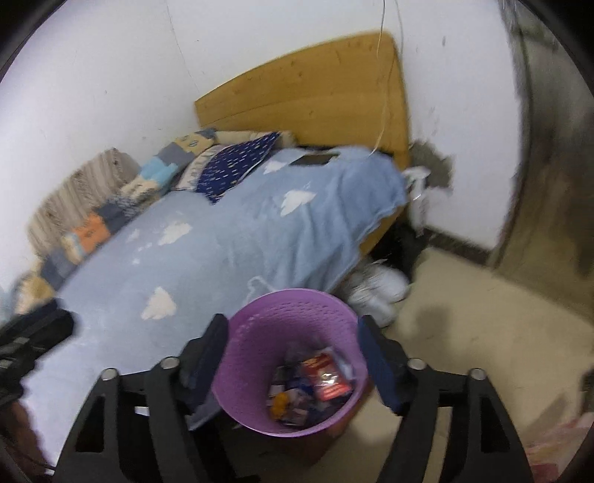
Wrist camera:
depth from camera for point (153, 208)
Close to 35.5 in.
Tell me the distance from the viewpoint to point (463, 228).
Its depth is about 24.7 in.
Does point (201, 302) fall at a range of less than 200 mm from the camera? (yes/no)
No.
